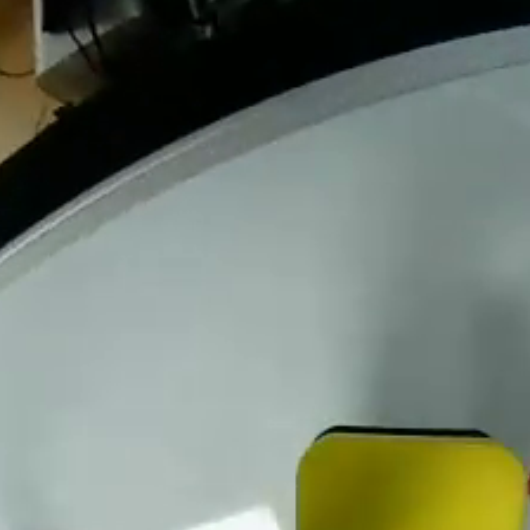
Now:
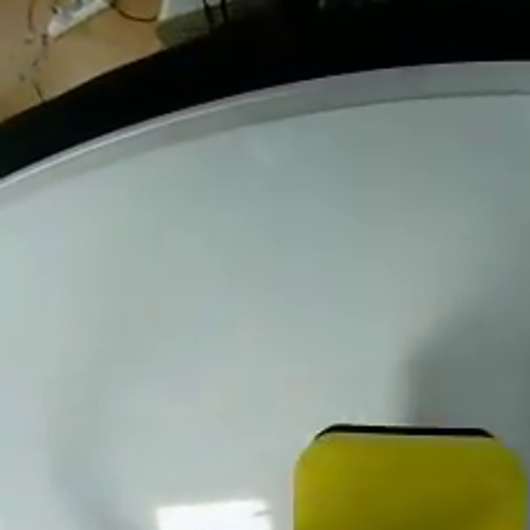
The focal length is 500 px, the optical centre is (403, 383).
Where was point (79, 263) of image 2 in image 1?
[20, 371]
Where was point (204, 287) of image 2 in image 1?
[149, 363]
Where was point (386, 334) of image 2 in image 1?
[345, 363]
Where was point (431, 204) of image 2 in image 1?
[356, 215]
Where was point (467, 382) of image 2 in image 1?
[439, 389]
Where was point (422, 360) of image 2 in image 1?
[388, 380]
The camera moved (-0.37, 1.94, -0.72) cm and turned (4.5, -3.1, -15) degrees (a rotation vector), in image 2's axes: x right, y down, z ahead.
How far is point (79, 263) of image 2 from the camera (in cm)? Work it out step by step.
Match in image 1: (20, 371)
Lens distortion: too large to triangulate
Depth by eye: about 17.5 cm
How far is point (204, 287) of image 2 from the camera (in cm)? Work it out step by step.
Match in image 1: (149, 363)
Lens distortion: too large to triangulate
Depth by eye: about 17.3 cm
